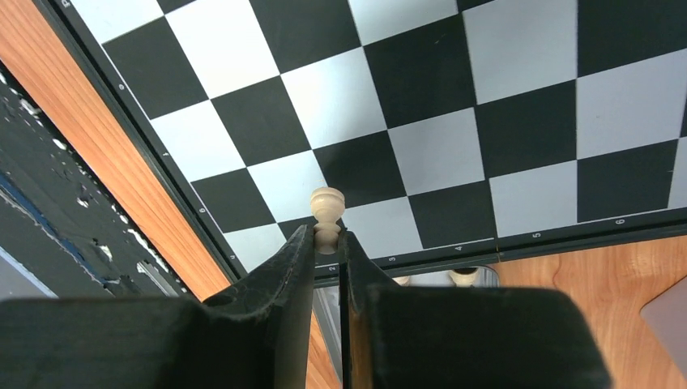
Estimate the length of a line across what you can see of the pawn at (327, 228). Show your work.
Actual span ≈ 2.9 cm
Endpoints: (327, 187), (327, 254)
Span in the image = 254 - 187 = 67 px
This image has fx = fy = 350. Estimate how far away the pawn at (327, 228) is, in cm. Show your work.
Distance from the camera = focal length * actual span / span in the image = 350 * 2.9 / 67 = 15.1 cm
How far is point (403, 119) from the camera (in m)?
0.146
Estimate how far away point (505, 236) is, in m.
0.172
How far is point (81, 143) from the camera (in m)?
0.203
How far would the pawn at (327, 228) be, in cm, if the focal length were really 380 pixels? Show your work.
Distance from the camera = focal length * actual span / span in the image = 380 * 2.9 / 67 = 16.4 cm
